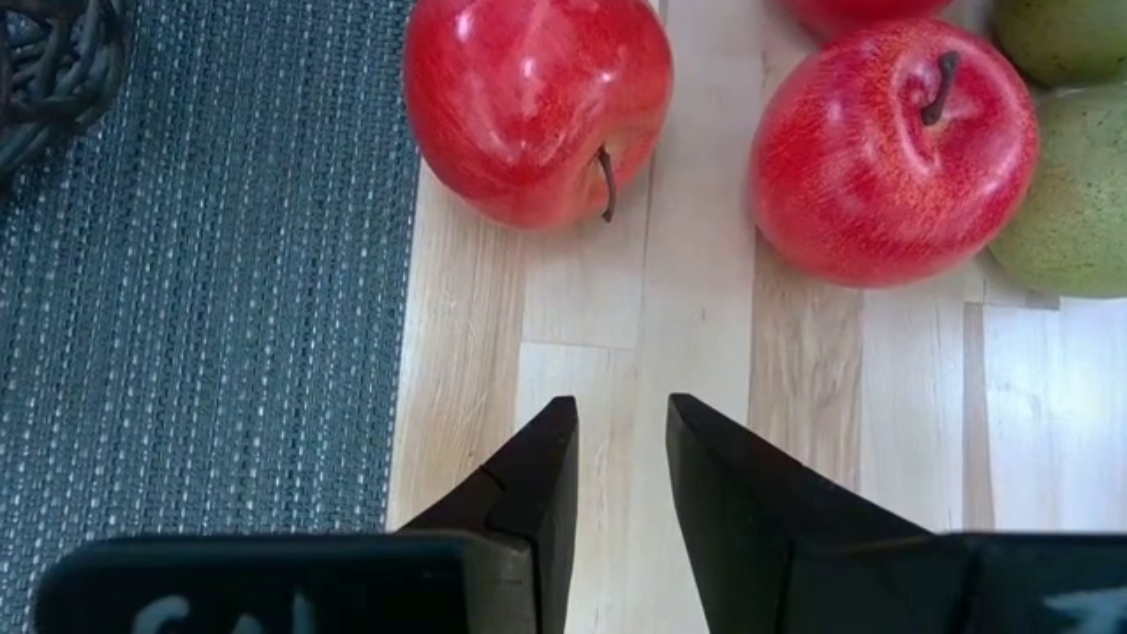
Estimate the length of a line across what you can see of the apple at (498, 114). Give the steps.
Actual span: about 7.6 cm
Edges: (407, 114), (666, 114)
Span in the image = 666 - 407 = 259 px
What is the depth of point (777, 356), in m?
0.220
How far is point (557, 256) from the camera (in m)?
0.214
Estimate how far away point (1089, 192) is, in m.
0.184
